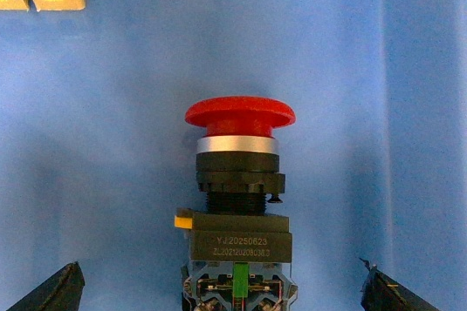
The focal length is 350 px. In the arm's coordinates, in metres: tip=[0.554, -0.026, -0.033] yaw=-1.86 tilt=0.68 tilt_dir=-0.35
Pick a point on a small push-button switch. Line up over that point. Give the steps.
Small push-button switch: at (240, 241)
Going straight down, the gripper lands at: (217, 266)
Gap right in the image ≈ 0.006 m
Gap up in the image ≈ 0.007 m
Image right, in the arm's axes = (cos(yaw), sin(yaw)) = (cos(-1.86), sin(-1.86)) = (-0.285, -0.958)
Image up, in the arm's axes = (-sin(yaw), cos(yaw)) = (0.958, -0.285)
Move = gap right × image right + gap up × image up = 0.006 × (-0.285, -0.958) + 0.007 × (0.958, -0.285) = (0.005, -0.008) m
New position = tip + move = (0.554, -0.026) + (0.005, -0.008) = (0.559, -0.034) m
Distance to move = √(0.005² + (-0.008)²) = 0.009 m
Lined up to begin with (within 0.02 m)? 0.009 < 0.02, so yes
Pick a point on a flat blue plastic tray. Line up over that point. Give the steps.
Flat blue plastic tray: at (40, 172)
Going straight down, the gripper lands at: (217, 266)
Gap right in the image ≈ -0.065 m
Gap up in the image ≈ 0.032 m
Image right, in the arm's axes = (cos(yaw), sin(yaw)) = (cos(-1.86), sin(-1.86)) = (-0.285, -0.958)
Image up, in the arm's axes = (-sin(yaw), cos(yaw)) = (0.958, -0.285)
Move = gap right × image right + gap up × image up = -0.065 × (-0.285, -0.958) + 0.032 × (0.958, -0.285) = (0.049, 0.053) m
New position = tip + move = (0.554, -0.026) + (0.049, 0.053) = (0.603, 0.027) m
Distance to move = √(0.049² + 0.053²) = 0.072 m
Lined up to begin with (within 0.02 m)? 0.072 ≥ 0.02, so no
